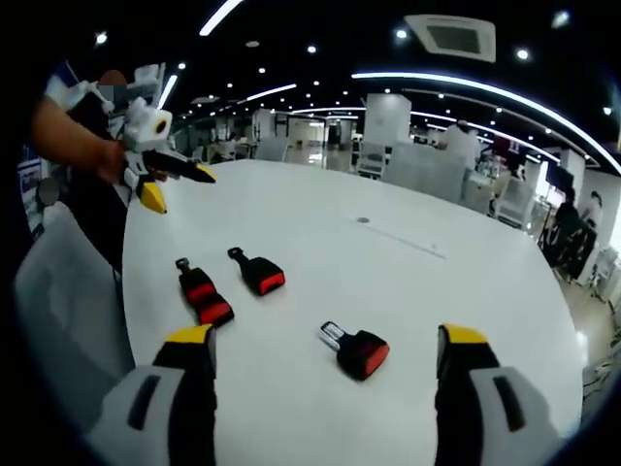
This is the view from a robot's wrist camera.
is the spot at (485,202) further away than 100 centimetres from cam Yes
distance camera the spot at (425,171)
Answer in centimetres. 96
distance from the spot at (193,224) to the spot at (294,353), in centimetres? 47
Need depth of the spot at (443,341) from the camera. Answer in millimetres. 83
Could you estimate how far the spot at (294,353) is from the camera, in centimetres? 22
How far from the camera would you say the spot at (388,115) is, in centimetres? 409
